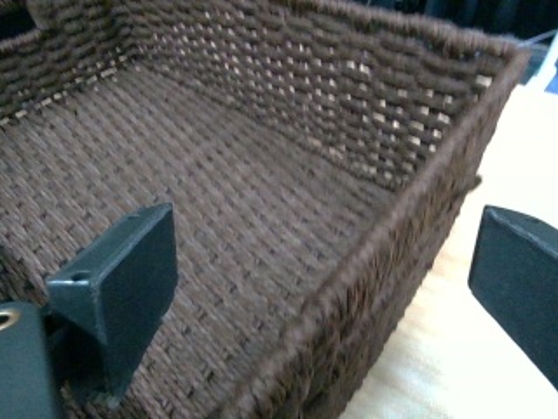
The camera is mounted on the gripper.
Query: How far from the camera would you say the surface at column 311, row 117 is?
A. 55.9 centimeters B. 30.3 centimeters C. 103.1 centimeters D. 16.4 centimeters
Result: B
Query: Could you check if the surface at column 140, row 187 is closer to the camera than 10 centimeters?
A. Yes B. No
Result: B
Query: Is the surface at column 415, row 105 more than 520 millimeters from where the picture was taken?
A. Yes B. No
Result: B
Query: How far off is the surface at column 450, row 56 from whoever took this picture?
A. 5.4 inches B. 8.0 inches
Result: B
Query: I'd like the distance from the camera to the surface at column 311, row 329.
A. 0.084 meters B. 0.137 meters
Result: A
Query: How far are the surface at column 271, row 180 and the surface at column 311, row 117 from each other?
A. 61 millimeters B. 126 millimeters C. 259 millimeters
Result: A
